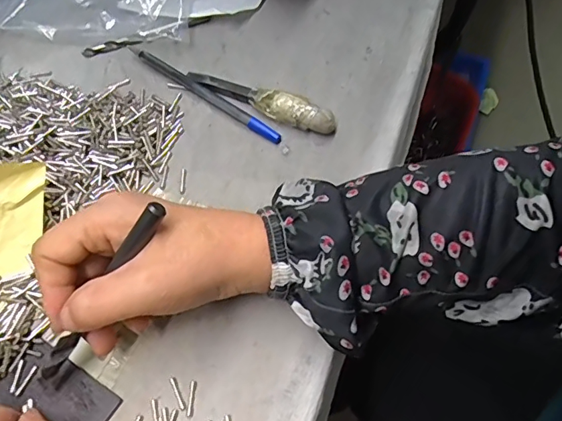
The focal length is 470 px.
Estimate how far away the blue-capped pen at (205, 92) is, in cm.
33.7
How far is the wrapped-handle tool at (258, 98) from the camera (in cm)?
32.5
